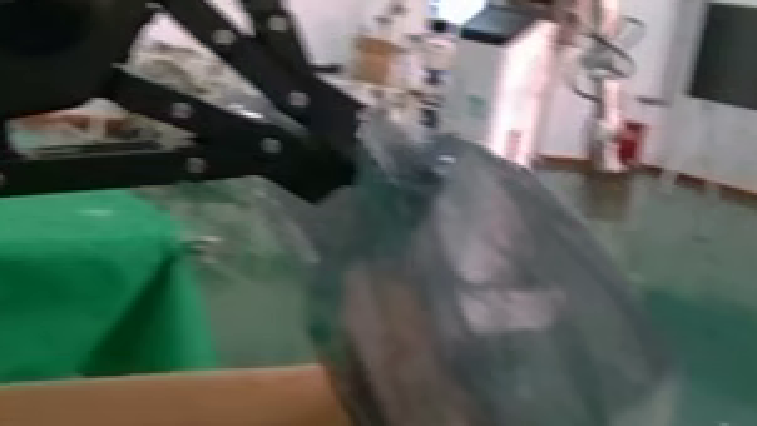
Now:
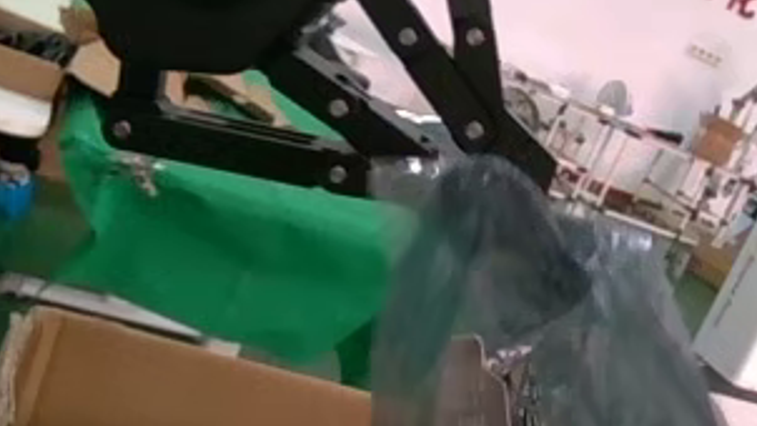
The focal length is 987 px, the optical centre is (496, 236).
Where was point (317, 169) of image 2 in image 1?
[173, 166]
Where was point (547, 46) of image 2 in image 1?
hidden
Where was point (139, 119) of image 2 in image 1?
[4, 166]
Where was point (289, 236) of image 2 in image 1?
out of view
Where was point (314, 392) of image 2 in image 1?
[143, 388]
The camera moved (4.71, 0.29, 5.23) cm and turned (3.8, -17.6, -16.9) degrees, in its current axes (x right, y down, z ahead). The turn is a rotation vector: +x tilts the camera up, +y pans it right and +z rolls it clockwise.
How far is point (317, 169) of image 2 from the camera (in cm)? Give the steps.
In image 1: (173, 166)
Lens distortion: small
Corrected for the turn = (173, 166) rotated by (-3.8, 17.6, 16.9) degrees = (506, 190)
Disparity in x = 506 - 317 = 189 px
Pixels from centre = 506 - 496 = 10 px
Depth = (focal length * move right - pixels from centre * move ahead) / disparity = (987 * 4.71 - 10 * 5.23) / 189 = (4648.77 - 52.3) / 189 = 4596.47 / 189 = 24.3 cm
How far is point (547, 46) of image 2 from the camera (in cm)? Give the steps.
In image 1: hidden, so can't triangulate
Estimated depth: about 676.5 cm
